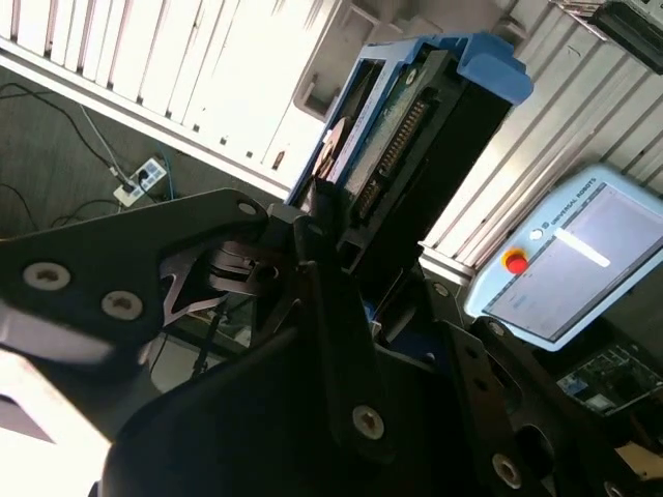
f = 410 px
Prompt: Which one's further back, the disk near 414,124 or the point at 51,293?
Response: disk near 414,124

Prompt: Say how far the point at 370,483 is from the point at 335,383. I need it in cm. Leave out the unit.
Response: 1.6

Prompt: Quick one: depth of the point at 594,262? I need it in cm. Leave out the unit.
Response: 62.6

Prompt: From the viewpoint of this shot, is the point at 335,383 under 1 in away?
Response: no

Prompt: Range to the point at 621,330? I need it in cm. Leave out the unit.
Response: 184.1

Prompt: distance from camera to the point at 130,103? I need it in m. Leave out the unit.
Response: 0.547

